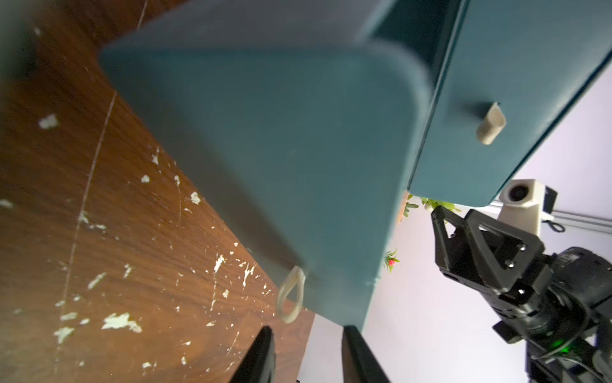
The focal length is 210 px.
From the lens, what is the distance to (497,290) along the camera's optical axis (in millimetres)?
220

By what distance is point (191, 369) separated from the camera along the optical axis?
204 mm

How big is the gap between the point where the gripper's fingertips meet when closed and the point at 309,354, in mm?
705

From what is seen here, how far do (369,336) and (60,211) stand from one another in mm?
758

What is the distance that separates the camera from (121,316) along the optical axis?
133 millimetres

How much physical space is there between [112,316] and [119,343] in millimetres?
20

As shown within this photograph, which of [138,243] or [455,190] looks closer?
[138,243]

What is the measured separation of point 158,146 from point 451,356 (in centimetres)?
83.4

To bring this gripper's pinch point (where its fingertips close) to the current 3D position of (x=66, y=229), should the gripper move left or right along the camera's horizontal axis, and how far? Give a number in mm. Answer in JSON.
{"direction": "left", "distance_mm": 114}

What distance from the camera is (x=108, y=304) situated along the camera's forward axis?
0.410ft

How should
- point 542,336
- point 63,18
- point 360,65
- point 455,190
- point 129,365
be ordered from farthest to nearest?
1. point 542,336
2. point 455,190
3. point 129,365
4. point 63,18
5. point 360,65

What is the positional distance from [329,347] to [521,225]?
0.609 m

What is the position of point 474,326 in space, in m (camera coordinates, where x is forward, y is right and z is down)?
(0.635, 0.501, 0.326)

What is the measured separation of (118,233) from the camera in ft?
0.403

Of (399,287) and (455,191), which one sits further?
(399,287)

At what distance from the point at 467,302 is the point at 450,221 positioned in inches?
22.34

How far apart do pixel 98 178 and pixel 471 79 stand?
0.222 meters

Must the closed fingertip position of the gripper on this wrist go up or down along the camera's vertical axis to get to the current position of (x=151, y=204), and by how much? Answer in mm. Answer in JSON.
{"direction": "up", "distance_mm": 53}

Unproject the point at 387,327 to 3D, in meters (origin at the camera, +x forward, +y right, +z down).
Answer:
(0.677, 0.255, 0.351)

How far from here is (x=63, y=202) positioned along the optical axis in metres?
0.099

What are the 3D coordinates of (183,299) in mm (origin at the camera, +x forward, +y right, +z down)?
(177, -102, 71)

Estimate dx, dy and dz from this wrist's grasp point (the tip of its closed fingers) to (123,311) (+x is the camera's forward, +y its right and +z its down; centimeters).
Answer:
(3.9, -11.5, 1.0)

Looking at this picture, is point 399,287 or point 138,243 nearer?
point 138,243

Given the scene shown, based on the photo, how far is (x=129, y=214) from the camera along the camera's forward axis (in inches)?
4.96

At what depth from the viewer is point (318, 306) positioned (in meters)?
0.128

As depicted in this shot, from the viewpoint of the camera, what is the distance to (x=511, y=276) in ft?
0.708

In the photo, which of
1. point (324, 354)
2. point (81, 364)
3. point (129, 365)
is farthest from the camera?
point (324, 354)
